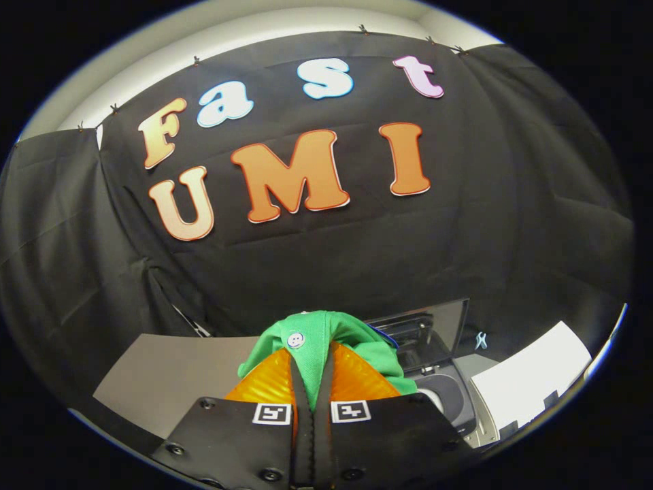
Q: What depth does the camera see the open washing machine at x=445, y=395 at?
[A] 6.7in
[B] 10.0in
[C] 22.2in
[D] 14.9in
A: D
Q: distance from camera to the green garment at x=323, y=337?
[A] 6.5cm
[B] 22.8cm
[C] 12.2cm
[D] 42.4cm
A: C
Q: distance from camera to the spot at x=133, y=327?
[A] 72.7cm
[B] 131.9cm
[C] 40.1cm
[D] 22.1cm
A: A
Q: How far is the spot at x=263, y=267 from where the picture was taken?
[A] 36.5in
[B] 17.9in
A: A
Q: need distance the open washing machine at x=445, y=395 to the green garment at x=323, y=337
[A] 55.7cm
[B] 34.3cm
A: A
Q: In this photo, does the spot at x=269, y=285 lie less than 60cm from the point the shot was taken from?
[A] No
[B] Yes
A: A
